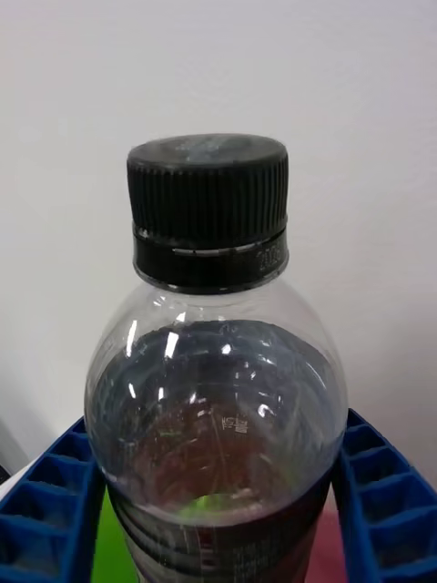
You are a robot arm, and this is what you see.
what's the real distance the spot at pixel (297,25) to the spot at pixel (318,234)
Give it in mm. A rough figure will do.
About 146 millimetres apart.
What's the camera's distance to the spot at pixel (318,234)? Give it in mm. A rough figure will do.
It's about 293 millimetres away.
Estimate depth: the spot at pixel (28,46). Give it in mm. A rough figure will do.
327 millimetres from the camera.
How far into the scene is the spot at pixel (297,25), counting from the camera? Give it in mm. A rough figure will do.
About 235 millimetres from the camera.
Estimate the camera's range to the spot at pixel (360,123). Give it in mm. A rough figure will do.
Close to 245 millimetres.
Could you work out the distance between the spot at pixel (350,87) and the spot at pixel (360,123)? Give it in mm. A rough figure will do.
Roughly 24 millimetres.
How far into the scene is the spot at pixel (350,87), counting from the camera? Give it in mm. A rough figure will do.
I'd say 238 millimetres.
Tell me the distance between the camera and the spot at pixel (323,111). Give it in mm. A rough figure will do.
Estimated at 251 millimetres.
